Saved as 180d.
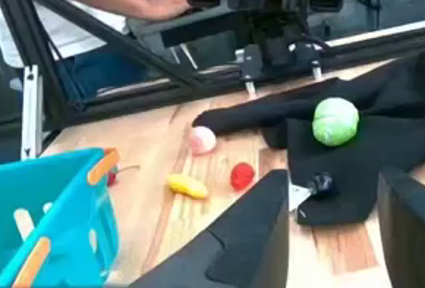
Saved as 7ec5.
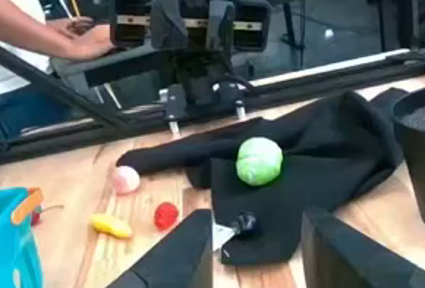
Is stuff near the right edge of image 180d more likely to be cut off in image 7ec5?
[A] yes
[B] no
B
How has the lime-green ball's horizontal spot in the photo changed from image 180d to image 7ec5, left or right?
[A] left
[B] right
A
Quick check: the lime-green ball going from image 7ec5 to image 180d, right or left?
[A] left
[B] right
B
